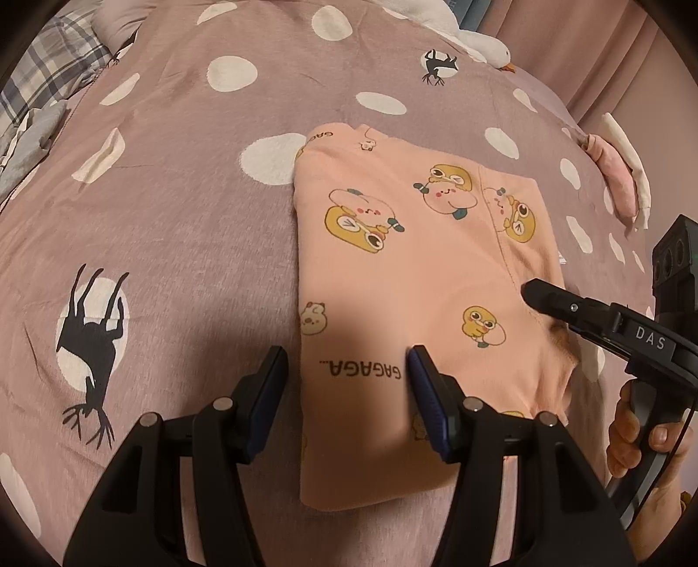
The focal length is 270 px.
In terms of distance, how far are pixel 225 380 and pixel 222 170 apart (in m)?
0.153

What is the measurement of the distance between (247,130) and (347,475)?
0.265 m

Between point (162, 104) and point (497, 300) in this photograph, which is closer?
point (497, 300)

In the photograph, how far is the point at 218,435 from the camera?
6.2 centimetres

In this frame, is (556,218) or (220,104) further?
(556,218)

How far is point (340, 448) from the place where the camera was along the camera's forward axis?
89 mm

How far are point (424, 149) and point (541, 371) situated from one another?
0.179 m

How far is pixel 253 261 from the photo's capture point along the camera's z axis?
147 millimetres

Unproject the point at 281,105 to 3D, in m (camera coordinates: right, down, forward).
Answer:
(-0.075, -0.198, 0.236)

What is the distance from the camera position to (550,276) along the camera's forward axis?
14.7 cm

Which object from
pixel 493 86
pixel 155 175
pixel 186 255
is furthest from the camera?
pixel 493 86

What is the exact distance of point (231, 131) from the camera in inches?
7.85

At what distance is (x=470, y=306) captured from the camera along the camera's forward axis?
0.140 meters

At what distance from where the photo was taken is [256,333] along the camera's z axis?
0.128 meters

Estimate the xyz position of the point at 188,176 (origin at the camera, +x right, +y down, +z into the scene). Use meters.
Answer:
(-0.124, -0.085, 0.166)

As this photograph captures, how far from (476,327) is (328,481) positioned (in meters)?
0.107

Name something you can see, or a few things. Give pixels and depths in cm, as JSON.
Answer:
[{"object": "small peach garment", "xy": [405, 279], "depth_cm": 13.2}, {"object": "mauve polka-dot bedspread", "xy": [174, 217], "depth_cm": 14.7}]

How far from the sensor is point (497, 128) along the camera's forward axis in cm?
33.5
